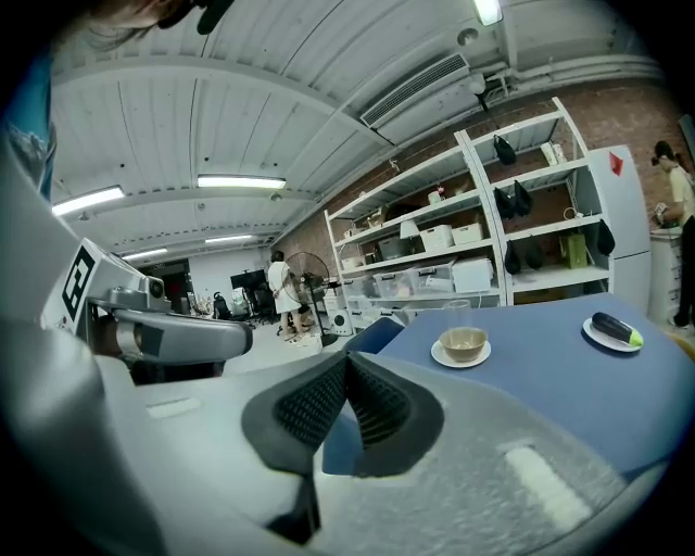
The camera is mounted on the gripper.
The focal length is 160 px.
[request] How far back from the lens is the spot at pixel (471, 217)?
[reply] The camera is 62 inches from the spot at pixel (471, 217).
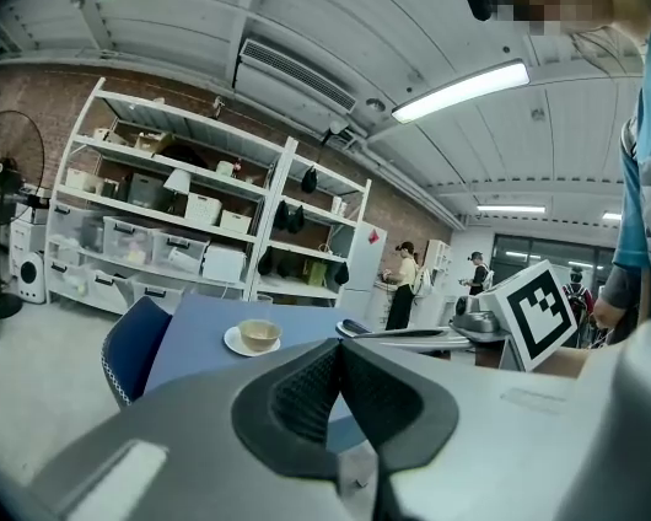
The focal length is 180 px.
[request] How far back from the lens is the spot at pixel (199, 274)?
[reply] The camera is 52 inches from the spot at pixel (199, 274).
